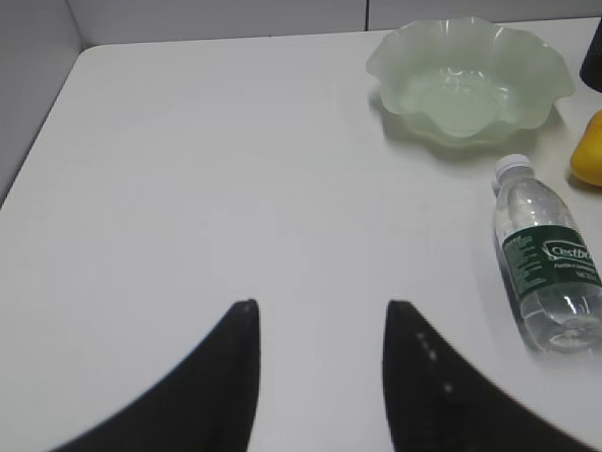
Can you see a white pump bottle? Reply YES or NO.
NO.
